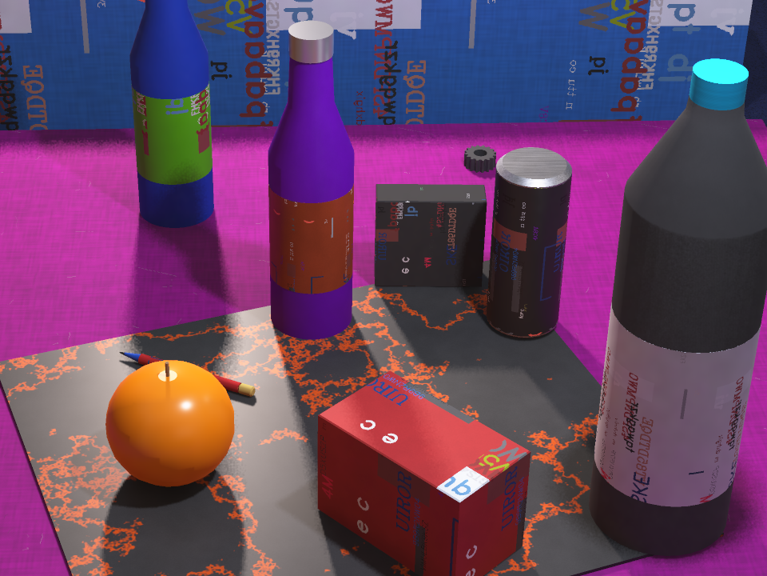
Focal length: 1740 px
Question: How much more depth does the gear seen at [479, 158] have than the point at [277, 472]?
a: 33cm
b: 18cm
Answer: a

Question: Which has the lower depth value, the bottle seen at [311, 196] or the point at [655, 364]?
a: the point at [655, 364]
b: the bottle seen at [311, 196]
Answer: a

Question: What distance is there between the gear seen at [479, 158] and the point at [629, 313]?
a: 74cm
b: 32cm
c: 49cm
Answer: c

Question: Assess if the box seen at [429, 235] is at a larger distance from the camera than the point at [123, 499].
a: Yes
b: No
Answer: a

Question: What's the camera's distance to the point at [629, 313]?
a: 100cm
b: 324cm
c: 180cm
d: 583cm
Answer: a

Question: Which of the point at [118, 318] and the point at [219, 398] is at the greater distance from the camera?
a: the point at [219, 398]
b: the point at [118, 318]
Answer: b

Question: Let me know the depth of the point at [399, 485].
a: 206cm
b: 103cm
c: 412cm
Answer: b

